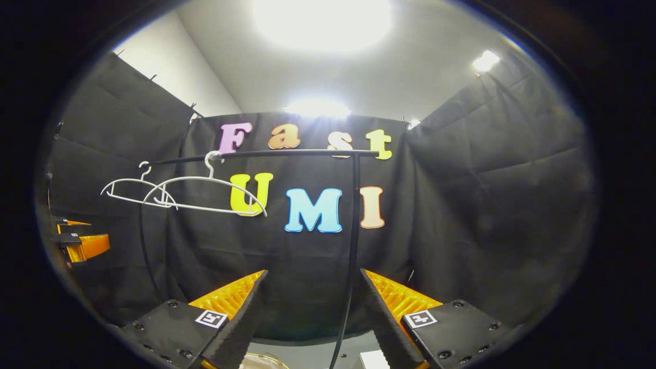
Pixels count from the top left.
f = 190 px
Query: What's the distance to the surface at 315,177 from the camera position? Reply in plain English.
Result: The distance between the lens and the surface at 315,177 is 3.7 feet.
Query: Let me check the distance from the surface at 315,177 to the surface at 349,77. Reply in plain English.
Result: The 3D distance between the surface at 315,177 and the surface at 349,77 comes to 6.7 feet.
Query: How far does the camera sit from the surface at 378,65? Reply in plain English.
Result: The photo places the surface at 378,65 at a depth of 6.2 feet.
